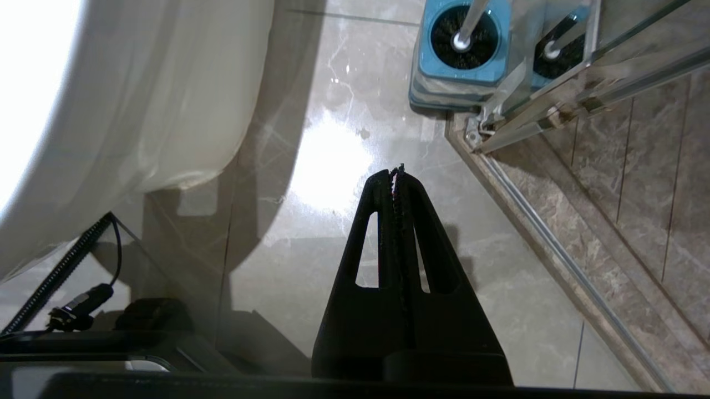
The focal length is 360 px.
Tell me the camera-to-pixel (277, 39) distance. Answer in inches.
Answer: 23.6 in
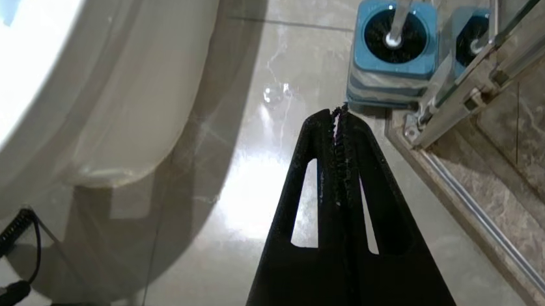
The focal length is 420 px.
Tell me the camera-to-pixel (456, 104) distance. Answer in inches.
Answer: 17.5 in
